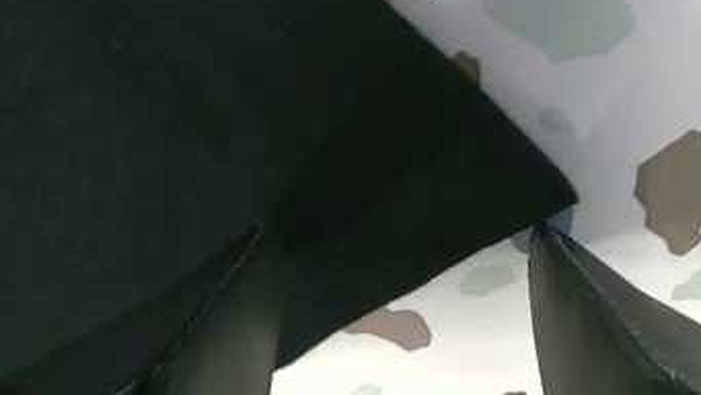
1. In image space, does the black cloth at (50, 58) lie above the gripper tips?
Yes
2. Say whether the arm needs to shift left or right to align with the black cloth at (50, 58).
Left
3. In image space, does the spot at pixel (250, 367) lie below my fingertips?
Yes
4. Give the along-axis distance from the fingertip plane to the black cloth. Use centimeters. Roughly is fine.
About 2 cm
